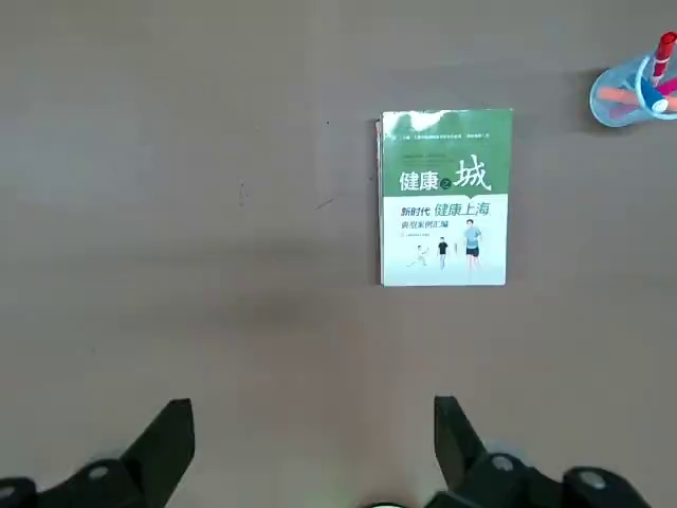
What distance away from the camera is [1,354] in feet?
2.186

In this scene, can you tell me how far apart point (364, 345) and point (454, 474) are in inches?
21.30

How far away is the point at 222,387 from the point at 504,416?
1.516ft

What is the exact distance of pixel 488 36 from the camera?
0.566 metres

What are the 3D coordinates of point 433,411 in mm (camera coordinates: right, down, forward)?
(152, 253, 665)

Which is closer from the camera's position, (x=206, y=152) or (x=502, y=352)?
(x=206, y=152)

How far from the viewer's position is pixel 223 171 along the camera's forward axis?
0.607 metres

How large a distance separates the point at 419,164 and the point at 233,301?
13.70 inches

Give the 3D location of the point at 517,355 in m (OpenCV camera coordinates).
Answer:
(0.282, 0.157, 0.646)

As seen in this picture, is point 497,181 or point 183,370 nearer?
point 497,181

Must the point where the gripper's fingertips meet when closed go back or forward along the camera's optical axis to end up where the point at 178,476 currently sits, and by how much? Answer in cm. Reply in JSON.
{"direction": "back", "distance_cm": 3.1}

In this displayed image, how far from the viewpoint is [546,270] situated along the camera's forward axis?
622 mm

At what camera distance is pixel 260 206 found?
615mm

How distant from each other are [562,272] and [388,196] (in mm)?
298

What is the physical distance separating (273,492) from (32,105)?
0.720 m

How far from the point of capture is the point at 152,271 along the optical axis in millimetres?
637

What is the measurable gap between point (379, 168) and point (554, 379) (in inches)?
17.27

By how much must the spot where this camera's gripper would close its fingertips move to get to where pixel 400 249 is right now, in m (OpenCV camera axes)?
(0.094, -0.064, 0.424)

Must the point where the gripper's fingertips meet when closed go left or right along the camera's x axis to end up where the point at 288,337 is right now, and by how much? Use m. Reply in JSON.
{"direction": "left", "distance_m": 0.073}

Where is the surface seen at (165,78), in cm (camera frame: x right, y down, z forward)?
(-25.1, -25.5, 58.5)

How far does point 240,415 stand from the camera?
2.218 ft

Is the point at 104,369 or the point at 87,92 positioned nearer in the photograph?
the point at 87,92

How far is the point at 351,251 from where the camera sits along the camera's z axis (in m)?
0.623

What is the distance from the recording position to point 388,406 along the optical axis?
66.7 cm

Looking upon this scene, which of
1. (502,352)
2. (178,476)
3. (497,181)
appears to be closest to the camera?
(178,476)

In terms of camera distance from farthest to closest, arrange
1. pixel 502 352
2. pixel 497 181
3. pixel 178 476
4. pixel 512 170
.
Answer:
pixel 502 352 → pixel 512 170 → pixel 497 181 → pixel 178 476

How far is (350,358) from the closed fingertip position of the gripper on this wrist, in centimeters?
51.0
